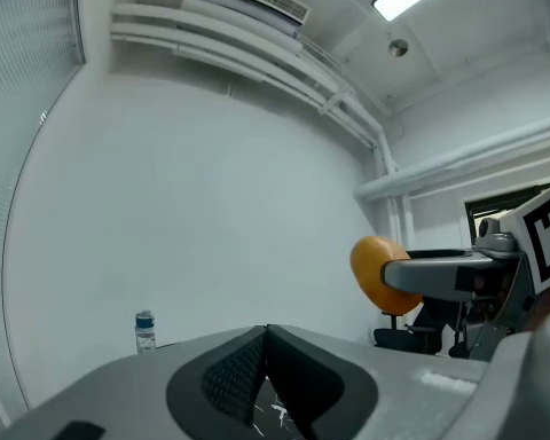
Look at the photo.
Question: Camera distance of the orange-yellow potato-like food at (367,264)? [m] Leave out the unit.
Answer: 0.157

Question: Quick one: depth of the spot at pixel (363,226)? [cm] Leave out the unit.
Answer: 211.9

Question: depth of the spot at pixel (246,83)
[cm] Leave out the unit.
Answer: 167.0

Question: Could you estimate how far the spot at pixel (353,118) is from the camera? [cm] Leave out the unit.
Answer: 194.6

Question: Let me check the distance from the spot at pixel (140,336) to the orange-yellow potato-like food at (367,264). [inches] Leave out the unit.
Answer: 29.3

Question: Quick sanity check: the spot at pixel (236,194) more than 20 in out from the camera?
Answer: yes

